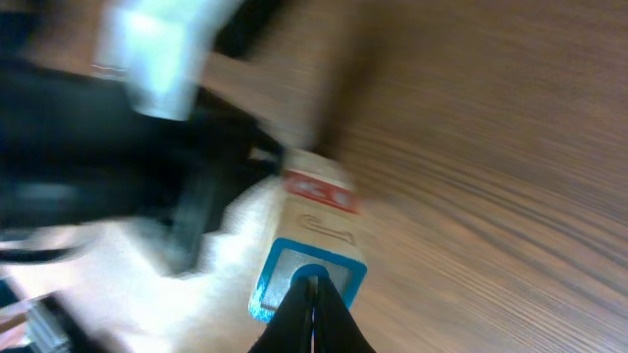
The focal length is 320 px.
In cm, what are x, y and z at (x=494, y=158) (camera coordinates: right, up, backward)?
(9.4, 0.9, -16.2)

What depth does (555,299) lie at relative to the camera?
0.15 metres

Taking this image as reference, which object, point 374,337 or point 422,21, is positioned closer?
point 422,21

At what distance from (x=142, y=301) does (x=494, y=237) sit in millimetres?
323

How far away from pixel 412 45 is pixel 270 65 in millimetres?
98

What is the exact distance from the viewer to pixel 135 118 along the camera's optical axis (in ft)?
0.36

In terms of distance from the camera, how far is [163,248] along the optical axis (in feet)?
0.39

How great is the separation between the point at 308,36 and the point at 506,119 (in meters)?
0.13

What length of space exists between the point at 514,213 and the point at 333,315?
0.439ft

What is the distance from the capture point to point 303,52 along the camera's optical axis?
0.21 metres

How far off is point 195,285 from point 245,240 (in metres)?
0.08

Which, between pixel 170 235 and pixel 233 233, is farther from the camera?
pixel 233 233

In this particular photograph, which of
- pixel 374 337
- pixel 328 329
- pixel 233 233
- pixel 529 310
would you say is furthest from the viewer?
pixel 233 233

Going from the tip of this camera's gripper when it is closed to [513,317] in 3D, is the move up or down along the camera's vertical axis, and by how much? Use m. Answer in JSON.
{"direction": "down", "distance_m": 0.038}

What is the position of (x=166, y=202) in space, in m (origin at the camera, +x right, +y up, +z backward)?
(-0.054, -0.010, -0.118)

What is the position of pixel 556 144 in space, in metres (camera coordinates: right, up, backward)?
(0.116, 0.015, -0.149)

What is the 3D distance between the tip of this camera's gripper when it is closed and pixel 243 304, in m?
0.18

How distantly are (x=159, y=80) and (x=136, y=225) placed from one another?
0.199 feet

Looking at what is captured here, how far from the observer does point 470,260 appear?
0.559ft

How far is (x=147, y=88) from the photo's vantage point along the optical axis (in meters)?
0.11

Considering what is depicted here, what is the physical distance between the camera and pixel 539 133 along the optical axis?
5.99 inches

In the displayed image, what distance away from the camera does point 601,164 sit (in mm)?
142

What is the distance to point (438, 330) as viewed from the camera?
18.1cm

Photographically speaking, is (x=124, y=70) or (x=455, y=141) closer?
(x=124, y=70)

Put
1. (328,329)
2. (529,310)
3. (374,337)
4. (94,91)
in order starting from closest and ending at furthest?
(328,329) < (94,91) < (529,310) < (374,337)

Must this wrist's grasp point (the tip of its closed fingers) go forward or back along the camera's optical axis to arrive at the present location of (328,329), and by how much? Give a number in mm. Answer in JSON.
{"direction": "back", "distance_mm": 32}

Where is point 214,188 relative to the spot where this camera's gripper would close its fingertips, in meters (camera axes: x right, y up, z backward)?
(-0.034, 0.030, -0.017)
